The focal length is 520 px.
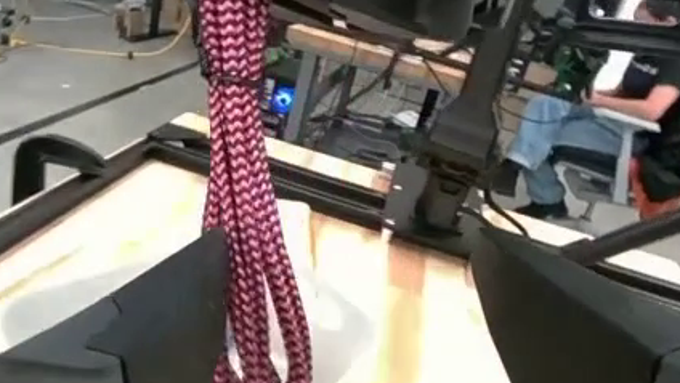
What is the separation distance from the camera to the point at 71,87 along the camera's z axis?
300.5 centimetres

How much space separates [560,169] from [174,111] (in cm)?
215.5

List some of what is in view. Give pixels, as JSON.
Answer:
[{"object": "cable", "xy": [244, 189]}]

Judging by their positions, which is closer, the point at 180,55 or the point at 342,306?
the point at 342,306

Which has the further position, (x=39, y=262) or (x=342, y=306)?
(x=39, y=262)

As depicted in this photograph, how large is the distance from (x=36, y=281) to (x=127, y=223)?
0.374ft

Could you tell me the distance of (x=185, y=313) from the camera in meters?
0.076

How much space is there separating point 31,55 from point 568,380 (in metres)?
3.959

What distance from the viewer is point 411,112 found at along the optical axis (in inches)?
127.17

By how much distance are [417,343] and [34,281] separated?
324mm

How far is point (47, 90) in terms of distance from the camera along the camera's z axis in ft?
9.382

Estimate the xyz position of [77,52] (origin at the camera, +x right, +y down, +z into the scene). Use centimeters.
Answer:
(-192.1, -101.8, 361.1)

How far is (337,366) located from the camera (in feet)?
1.151

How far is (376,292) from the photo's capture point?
0.517m

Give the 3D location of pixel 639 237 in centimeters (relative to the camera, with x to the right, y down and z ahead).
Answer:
(32.3, 5.0, 58.7)

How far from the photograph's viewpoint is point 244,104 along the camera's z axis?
10.7 centimetres

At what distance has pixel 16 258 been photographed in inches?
16.47

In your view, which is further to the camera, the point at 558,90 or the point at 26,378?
the point at 558,90
